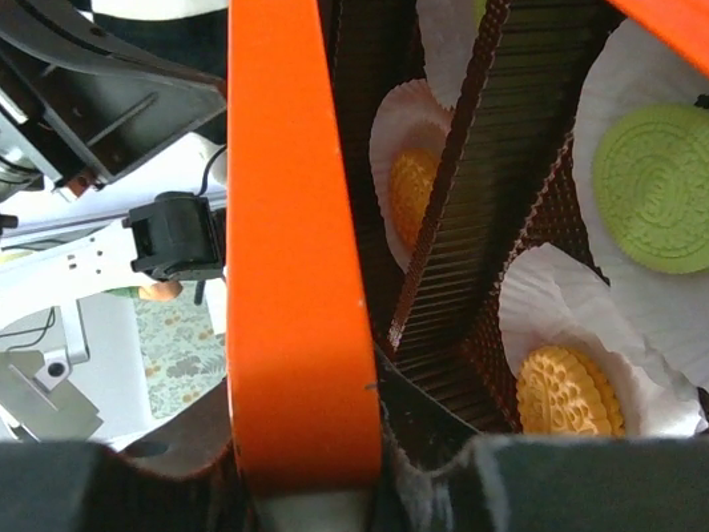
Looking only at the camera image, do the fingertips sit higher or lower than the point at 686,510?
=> higher
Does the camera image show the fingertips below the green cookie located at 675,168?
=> yes
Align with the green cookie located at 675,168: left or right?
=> right
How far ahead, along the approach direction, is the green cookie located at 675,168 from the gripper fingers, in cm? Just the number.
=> 3.4
